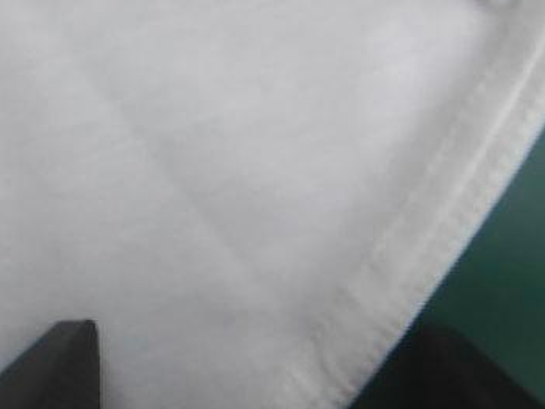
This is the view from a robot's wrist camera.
How far do you reckon the spot at (224, 408) is from the stitched hem at (436, 230)? A rough figure will do. If it isn't there, say "NOT_FOUND".

about 4 centimetres

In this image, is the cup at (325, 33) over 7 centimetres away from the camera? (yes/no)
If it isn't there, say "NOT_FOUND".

NOT_FOUND

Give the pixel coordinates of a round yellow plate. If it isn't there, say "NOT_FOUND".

NOT_FOUND

